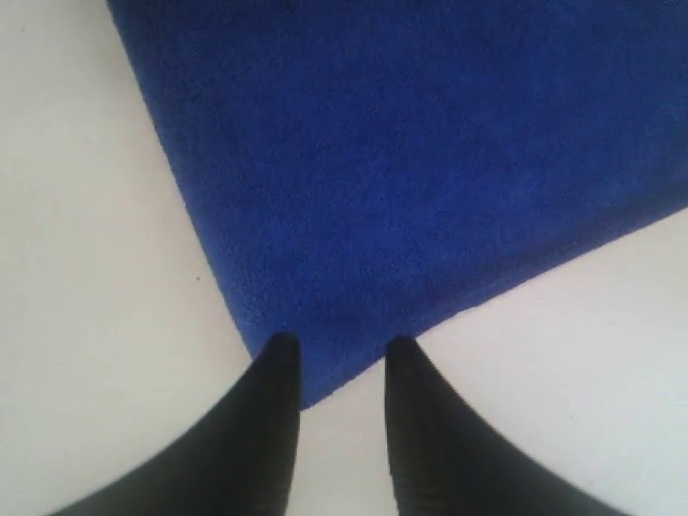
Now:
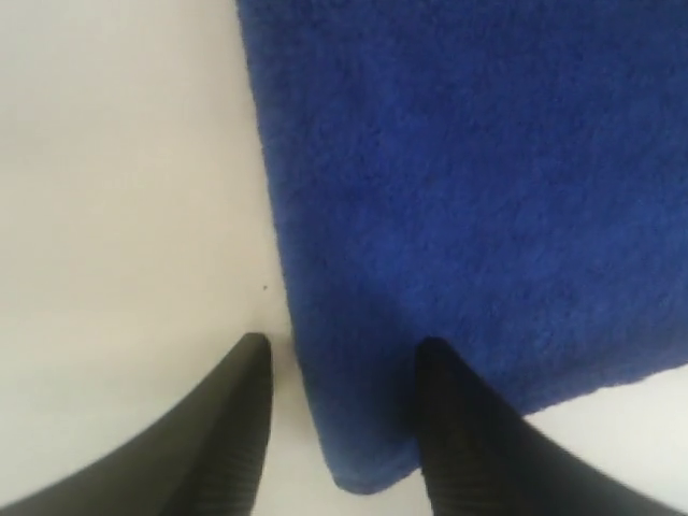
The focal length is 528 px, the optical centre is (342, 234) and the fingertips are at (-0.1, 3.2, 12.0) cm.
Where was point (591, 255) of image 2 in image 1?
[425, 221]
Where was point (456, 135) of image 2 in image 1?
[309, 154]
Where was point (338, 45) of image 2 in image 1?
[212, 109]
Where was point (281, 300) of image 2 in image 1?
[212, 283]
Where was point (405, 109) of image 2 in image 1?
[270, 142]
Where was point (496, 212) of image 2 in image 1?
[349, 201]
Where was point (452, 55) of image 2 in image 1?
[293, 103]
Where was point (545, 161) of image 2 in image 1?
[377, 162]
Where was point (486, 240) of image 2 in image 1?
[348, 221]
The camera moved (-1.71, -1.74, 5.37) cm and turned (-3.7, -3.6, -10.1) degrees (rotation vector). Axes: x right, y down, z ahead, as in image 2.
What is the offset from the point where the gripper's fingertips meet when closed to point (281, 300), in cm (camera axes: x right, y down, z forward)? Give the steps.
Match in image 1: (212, 283)
Lens distortion: small
With the camera's turn undone = (212, 283) rotated by (3.7, 3.6, 10.1) degrees = (243, 228)
Parallax in y = 228 - 300 = -72 px
Pixels from centre = 228 - 234 = -6 px
Depth = (focal length * move down - pixels from centre * move ahead) / parallax = (528 * (-1.74) - (-6) * 5.37) / (-72) = (-918.72 - (-32.22)) / (-72) = -886.5 / (-72) = 12.3 cm
Right of the camera = (x - centre x) * depth / focal length = (281 - 342) * 12.3 / 528 = -1.4 cm
Down from the camera = (y - centre y) * depth / focal length = (300 - 234) * 12.3 / 528 = 1.5 cm
Offset = (right, down, depth) - fingertips = (-1.4, 1.5, 12.3) - (-0.1, 3.2, 12.0) = (-1.3, -1.7, 0.3) cm
Between the fingers? maybe
